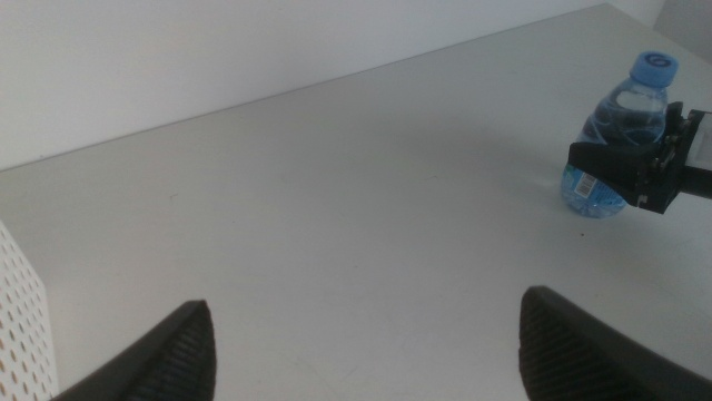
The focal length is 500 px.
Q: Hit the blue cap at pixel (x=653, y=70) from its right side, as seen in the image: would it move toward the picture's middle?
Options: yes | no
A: yes
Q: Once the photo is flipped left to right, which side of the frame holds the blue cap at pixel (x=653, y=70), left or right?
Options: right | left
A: left
